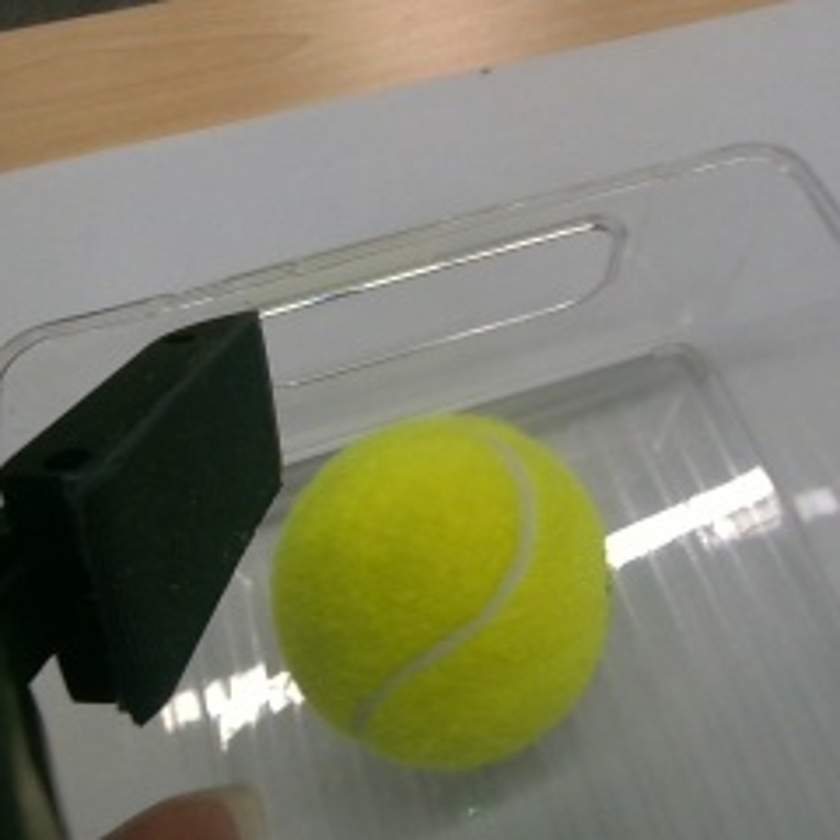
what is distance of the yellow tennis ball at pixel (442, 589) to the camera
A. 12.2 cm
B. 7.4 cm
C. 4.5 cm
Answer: A
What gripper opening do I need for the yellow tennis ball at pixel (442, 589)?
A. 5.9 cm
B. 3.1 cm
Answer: A
